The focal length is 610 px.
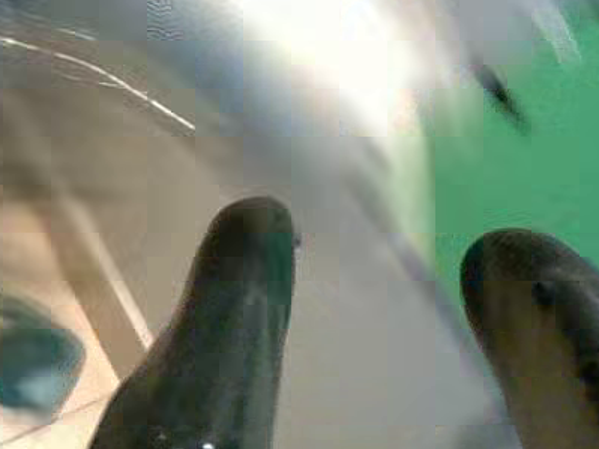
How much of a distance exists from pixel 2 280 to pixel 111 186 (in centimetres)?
22.2

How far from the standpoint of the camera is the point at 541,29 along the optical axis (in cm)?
56.3

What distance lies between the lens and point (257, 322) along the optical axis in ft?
0.232

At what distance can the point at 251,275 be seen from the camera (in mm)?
77

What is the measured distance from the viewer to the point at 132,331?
3.114ft

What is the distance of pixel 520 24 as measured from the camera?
1.883 ft

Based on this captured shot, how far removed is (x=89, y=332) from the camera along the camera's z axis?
0.992 metres

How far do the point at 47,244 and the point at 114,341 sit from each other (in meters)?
0.201

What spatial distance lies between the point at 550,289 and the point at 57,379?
0.951 meters

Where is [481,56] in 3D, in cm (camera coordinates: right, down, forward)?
(18.5, -17.2, 60.1)

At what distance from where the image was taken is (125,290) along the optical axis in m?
0.946

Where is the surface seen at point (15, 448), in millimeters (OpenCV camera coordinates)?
(-389, 307, 866)

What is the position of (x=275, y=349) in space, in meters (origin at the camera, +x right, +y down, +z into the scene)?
(-0.003, 0.015, 0.074)

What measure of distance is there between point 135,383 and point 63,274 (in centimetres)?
102.1

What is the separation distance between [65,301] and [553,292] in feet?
3.297

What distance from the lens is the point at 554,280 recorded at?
75mm

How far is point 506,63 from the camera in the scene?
58.7cm

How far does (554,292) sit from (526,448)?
0.020 meters
